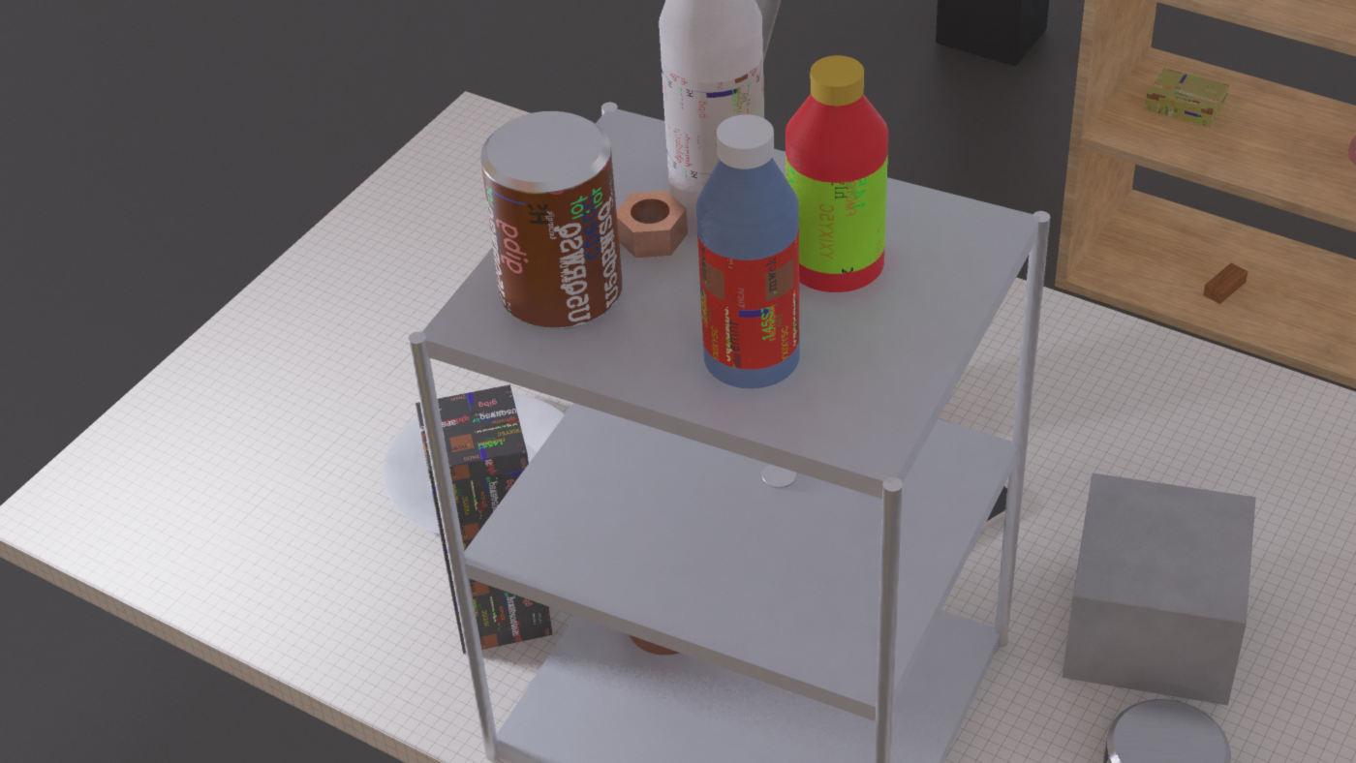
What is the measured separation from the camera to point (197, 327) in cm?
306.7

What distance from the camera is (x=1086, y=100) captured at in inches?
110.50

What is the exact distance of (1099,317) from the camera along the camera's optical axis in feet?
5.943

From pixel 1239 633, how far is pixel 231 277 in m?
2.042

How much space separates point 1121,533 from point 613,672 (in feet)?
1.269

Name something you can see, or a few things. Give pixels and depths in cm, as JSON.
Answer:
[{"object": "coin", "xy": [778, 476], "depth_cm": 139.2}, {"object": "nut", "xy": [651, 224], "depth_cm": 125.0}]

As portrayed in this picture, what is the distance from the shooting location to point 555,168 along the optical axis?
114.8 cm

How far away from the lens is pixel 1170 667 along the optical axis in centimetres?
148.8

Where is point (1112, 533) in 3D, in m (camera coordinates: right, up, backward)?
(0.317, -0.111, -1.502)

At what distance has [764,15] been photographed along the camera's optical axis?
167.5cm

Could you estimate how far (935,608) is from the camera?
1305mm

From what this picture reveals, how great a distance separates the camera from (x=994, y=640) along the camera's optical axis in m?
1.537

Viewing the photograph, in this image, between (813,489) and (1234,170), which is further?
(1234,170)

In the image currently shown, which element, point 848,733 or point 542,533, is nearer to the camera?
point 542,533

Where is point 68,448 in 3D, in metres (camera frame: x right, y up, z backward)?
(-0.518, -0.057, -1.752)

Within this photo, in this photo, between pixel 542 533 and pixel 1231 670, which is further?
pixel 1231 670

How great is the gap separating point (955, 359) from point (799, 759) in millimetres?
408

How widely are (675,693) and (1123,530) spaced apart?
34.9 cm
